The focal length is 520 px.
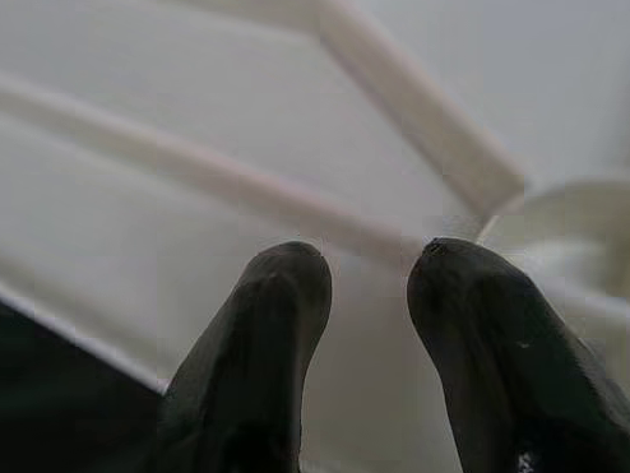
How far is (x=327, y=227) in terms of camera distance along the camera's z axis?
11.7 cm

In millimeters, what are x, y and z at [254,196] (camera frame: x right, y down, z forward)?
(-14, -9, 124)

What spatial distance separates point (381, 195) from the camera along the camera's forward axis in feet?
0.397

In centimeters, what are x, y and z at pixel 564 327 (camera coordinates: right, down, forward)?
(3.3, 1.2, 6.8)

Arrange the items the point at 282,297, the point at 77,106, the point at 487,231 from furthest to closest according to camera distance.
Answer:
1. the point at 77,106
2. the point at 487,231
3. the point at 282,297

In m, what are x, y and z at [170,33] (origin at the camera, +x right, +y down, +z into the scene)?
(-0.043, -0.060, 0.155)

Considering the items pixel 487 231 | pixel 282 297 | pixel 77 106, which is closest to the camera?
pixel 282 297

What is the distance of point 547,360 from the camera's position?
60mm

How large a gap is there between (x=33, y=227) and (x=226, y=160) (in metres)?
0.053

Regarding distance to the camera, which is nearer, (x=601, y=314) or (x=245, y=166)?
(x=601, y=314)

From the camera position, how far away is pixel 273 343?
0.068 meters

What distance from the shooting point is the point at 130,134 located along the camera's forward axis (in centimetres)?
13.7

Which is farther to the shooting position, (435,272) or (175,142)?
(175,142)

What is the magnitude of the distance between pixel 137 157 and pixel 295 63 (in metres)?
0.049

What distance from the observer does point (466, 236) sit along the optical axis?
11.3 centimetres

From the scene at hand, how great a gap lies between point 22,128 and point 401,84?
105 mm

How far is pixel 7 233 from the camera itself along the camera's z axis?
0.135 metres

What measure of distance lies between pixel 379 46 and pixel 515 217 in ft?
0.188

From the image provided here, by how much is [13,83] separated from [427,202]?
124mm

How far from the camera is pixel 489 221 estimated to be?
0.114m

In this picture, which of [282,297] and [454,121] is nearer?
[282,297]

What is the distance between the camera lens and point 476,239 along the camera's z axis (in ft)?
0.369

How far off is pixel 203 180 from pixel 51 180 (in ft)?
0.141
